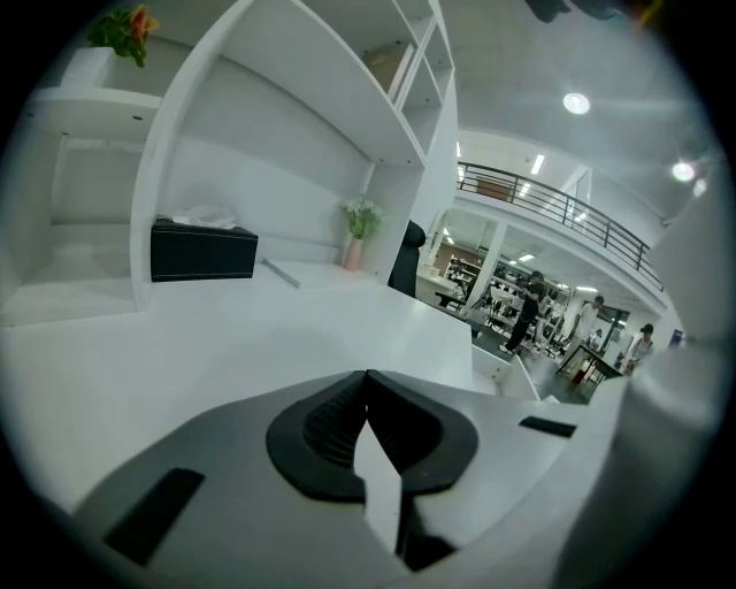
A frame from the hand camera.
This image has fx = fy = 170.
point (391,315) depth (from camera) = 420 mm
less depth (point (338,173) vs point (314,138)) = point (314,138)
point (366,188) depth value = 711 mm
